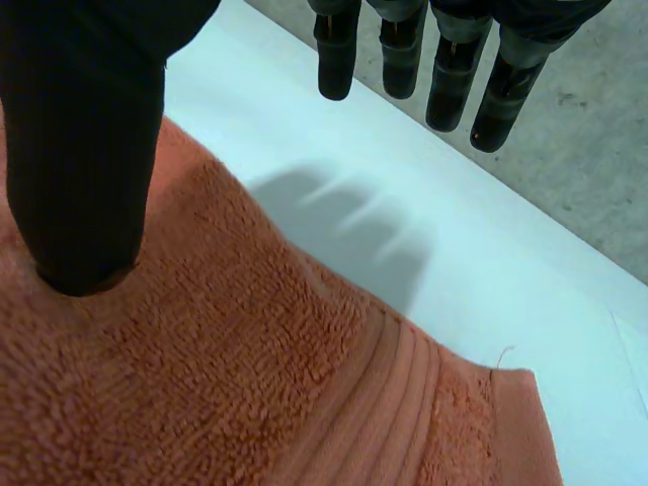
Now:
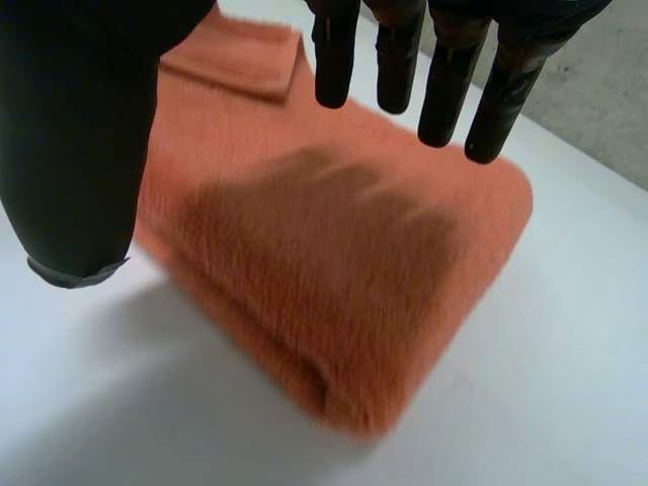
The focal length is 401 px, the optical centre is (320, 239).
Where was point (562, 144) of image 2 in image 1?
[394, 112]
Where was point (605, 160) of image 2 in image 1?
[444, 134]
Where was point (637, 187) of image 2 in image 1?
[476, 166]
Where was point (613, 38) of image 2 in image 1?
out of view
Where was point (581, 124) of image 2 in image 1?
[417, 89]
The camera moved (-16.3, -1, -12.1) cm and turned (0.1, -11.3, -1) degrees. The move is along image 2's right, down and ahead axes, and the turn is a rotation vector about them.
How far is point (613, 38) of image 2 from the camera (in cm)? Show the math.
In image 1: out of view, so can't triangulate
Depth ≈ 51.0 cm
